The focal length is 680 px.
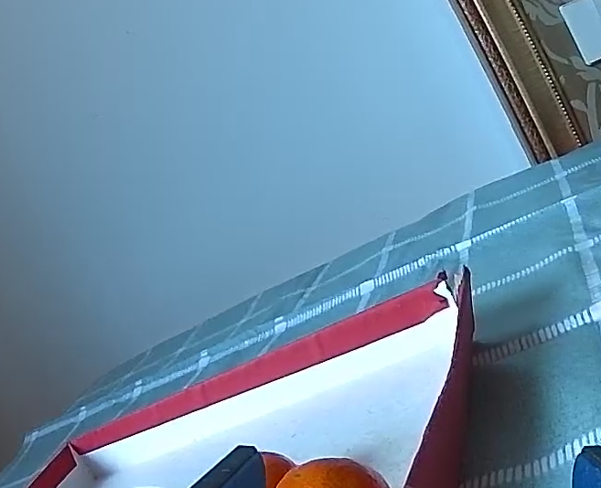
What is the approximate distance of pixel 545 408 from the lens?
0.26 meters

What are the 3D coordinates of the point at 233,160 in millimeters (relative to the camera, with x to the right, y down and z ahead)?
(-96, -119, 971)

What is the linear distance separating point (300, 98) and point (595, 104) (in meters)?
0.41

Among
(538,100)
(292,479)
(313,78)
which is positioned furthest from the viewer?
(313,78)

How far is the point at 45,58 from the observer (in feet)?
3.18

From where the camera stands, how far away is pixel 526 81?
33.34 inches

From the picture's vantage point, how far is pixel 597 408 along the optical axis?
0.23m

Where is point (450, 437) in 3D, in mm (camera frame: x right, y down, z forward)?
(55, 72, 243)

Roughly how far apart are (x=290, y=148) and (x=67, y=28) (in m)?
0.39

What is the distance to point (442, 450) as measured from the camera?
0.23 metres

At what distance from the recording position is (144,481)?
1.368 feet

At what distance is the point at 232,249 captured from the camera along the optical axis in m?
0.99

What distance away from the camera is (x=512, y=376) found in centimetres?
29.9

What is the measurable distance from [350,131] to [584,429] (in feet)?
2.48

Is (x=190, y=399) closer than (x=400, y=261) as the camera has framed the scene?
Yes

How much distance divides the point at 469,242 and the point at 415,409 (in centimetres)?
24.4

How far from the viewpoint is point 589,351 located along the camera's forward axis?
0.28m

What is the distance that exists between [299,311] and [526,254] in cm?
23.5

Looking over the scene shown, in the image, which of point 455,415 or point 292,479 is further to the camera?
point 455,415

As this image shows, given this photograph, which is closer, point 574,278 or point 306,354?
point 574,278

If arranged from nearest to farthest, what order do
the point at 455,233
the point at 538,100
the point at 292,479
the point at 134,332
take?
the point at 292,479
the point at 455,233
the point at 538,100
the point at 134,332

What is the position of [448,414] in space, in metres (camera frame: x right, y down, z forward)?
(0.056, 0.065, 0.251)

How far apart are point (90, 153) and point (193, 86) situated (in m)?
0.18
